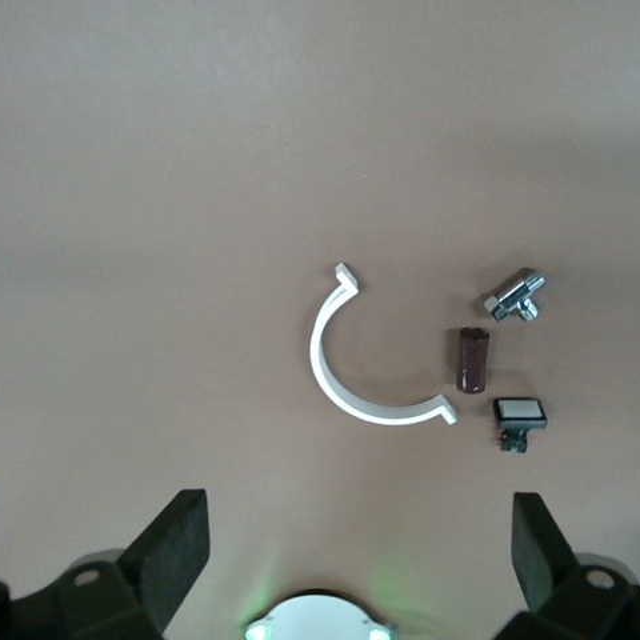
<question>Which way does the dark cylinder near 472,336 travel if it's shoved inward, toward the photo's middle, left or right? Format: JSON</question>
<answer>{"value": "left"}</answer>
<question>If I poke the dark cylinder near 472,336 on its right side, will it slide toward the centre of the photo? Format: JSON</question>
<answer>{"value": "yes"}</answer>
